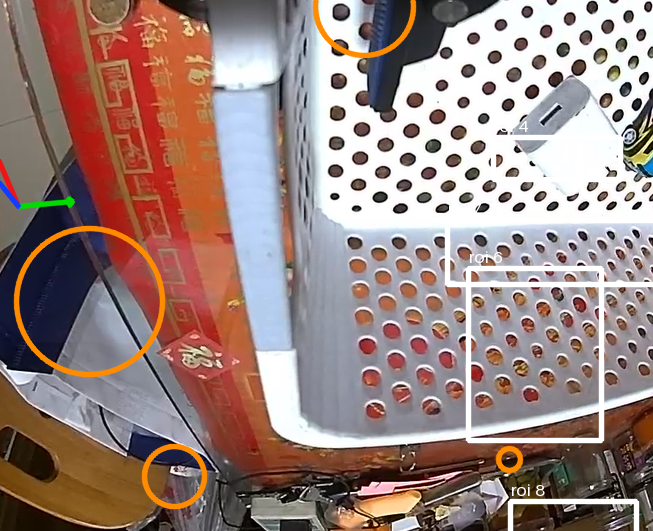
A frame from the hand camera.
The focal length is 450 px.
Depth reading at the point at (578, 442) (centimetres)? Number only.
53.1
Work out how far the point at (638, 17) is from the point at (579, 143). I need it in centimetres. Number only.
7.3
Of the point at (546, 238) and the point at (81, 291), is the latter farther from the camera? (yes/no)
Yes.
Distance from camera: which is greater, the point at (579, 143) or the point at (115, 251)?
point at (115, 251)
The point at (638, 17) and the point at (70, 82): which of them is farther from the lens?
point at (70, 82)
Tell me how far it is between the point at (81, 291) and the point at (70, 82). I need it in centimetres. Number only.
33.9
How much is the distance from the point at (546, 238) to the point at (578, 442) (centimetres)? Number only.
49.5
